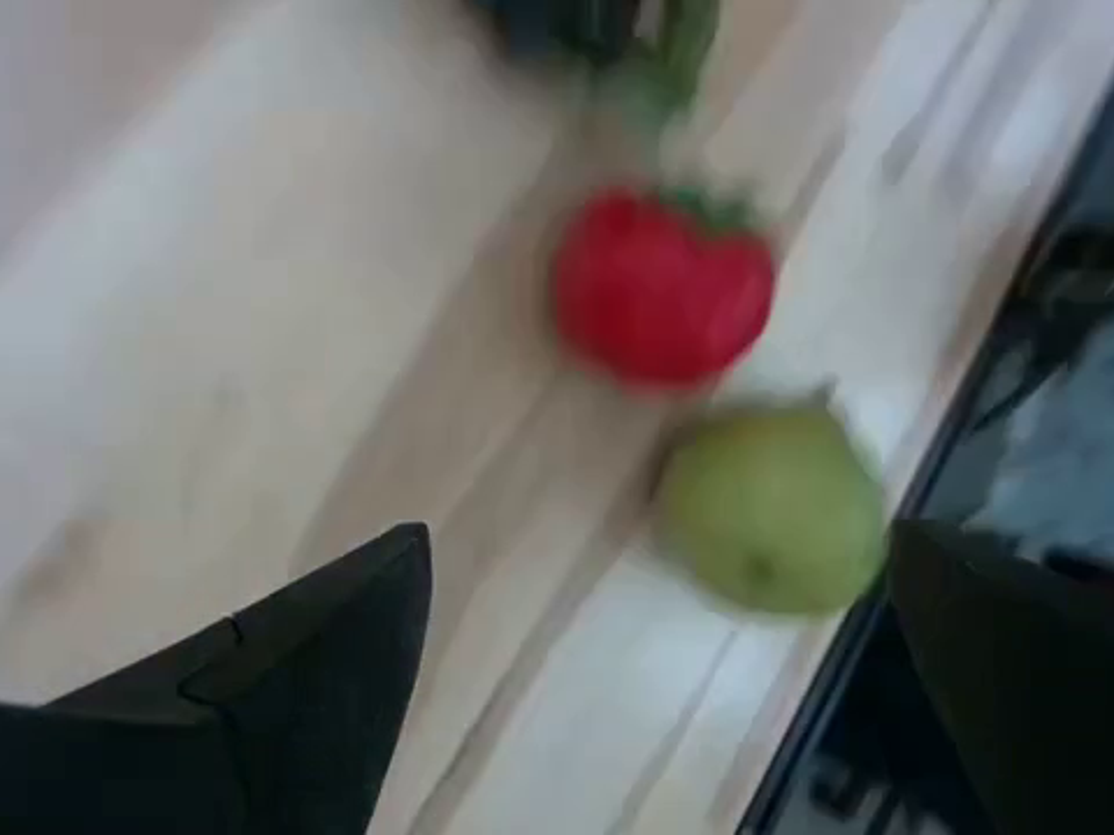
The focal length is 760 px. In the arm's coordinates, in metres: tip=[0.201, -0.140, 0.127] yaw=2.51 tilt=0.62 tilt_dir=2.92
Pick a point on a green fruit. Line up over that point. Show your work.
Green fruit: at (767, 490)
Spot straight below the gripper: (370, 447)
Gap right in the picture ~ 0.107 m
Gap up in the picture ~ -0.016 m
Picture right, in the arm's axes = (cos(yaw), sin(yaw)) = (cos(2.51), sin(2.51)) = (-0.807, 0.590)
Picture up, in the arm's axes = (-sin(yaw), cos(yaw)) = (-0.590, -0.807)
Move = gap right * picture right + gap up * picture up = 0.107 * (-0.807, 0.590) + (-0.016) * (-0.590, -0.807) = (-0.077, 0.076) m
Target = tip + move = (0.201, -0.140) + (-0.077, 0.076) = (0.124, -0.064) m
Distance to move = sqrt((-0.077)**2 + 0.076**2) = 0.108 m
Lined up to begin with (within 0.02 m)? 0.108 >= 0.02, so no
